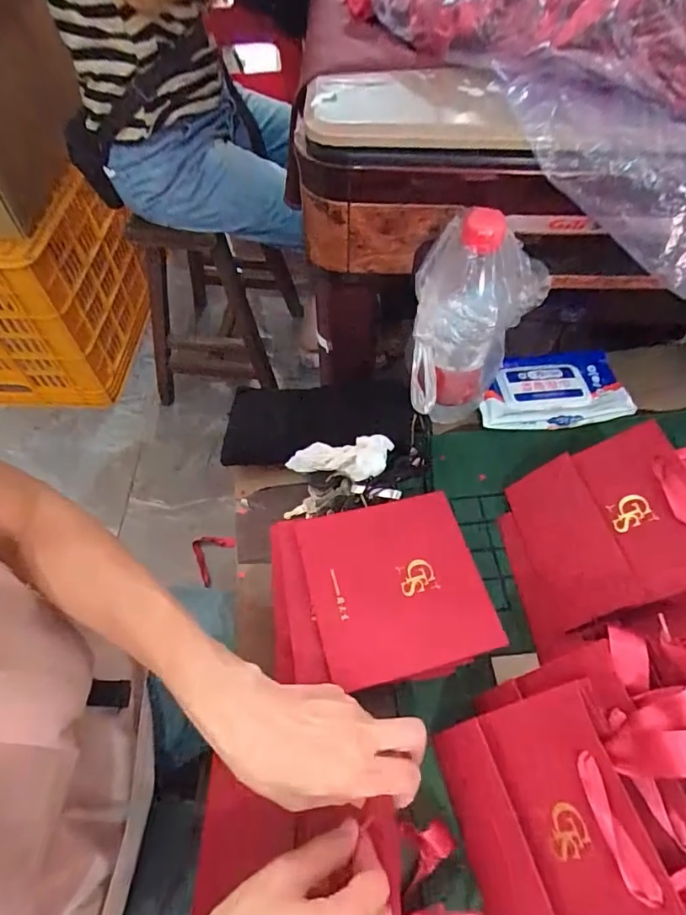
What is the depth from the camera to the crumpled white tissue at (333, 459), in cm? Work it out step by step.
Edge pixels: (285, 465), (394, 448)
Actual size parallel to the image plane ≈ 10.8 cm
Size in the image = √((394 − 285)² + (465 − 448)²) = 110 px
Focal length ≈ 500 px
Distance = focal length × actual size / size in the image = 500 × 10.8 / 110 = 49.1 cm
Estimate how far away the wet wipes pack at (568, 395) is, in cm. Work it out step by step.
Edge pixels: (479, 411), (629, 394)
Actual size parallel to the image plane ≈ 16.8 cm
Size in the image = √((629 − 479)² + (411 − 394)²) = 151 px
Distance = focal length × actual size / size in the image = 500 × 16.8 / 151 = 55.6 cm
